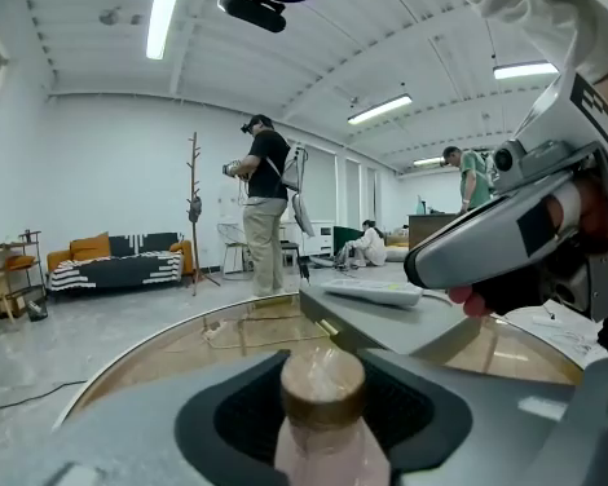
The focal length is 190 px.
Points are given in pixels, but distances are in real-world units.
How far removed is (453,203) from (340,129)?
379.8cm

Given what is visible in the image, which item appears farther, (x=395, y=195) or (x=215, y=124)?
(x=395, y=195)

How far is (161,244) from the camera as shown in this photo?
2.33 metres

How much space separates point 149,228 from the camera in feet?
7.51

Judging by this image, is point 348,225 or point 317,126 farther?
point 348,225

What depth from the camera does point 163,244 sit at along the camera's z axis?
7.700ft

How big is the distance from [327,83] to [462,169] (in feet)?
6.86

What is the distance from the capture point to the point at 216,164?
9.256 feet

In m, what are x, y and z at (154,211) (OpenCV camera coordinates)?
(-2.025, -0.457, 2.325)

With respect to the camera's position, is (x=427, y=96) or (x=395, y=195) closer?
(x=427, y=96)

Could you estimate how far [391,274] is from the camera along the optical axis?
243.2 cm

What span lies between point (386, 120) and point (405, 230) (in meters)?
2.50

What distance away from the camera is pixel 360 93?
2670mm

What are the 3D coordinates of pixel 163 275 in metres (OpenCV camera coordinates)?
(-1.532, 0.334, 1.878)

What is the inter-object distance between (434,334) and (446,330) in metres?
0.02

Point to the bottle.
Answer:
[322, 449]

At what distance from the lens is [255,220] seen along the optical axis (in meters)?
1.42

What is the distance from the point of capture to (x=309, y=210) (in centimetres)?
411.5
